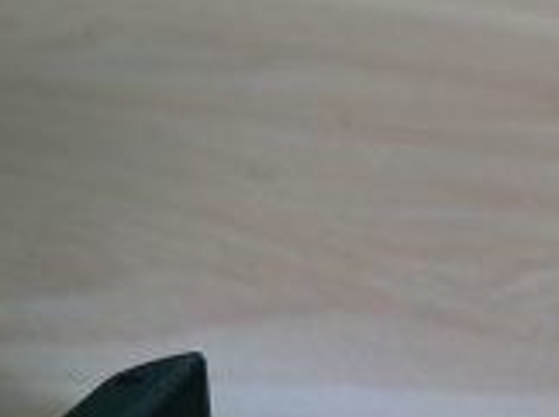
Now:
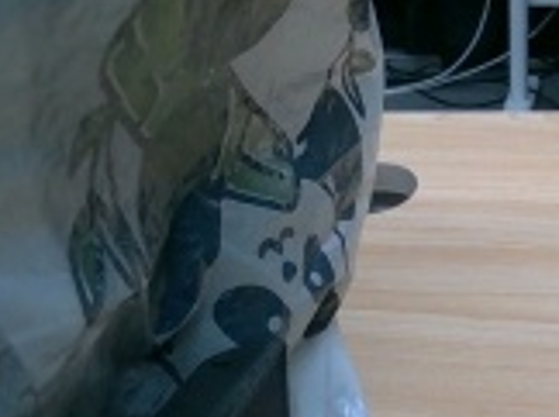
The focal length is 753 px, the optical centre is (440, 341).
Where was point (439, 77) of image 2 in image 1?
out of view
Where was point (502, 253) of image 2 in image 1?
out of view
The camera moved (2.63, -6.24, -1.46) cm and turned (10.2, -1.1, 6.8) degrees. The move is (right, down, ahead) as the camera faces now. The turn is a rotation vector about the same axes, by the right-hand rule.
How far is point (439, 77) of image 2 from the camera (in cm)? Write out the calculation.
Match in image 1: out of view, so can't triangulate
Depth: about 193.0 cm
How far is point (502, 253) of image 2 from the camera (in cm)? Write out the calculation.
Match in image 1: out of view, so can't triangulate
Depth: about 32.8 cm
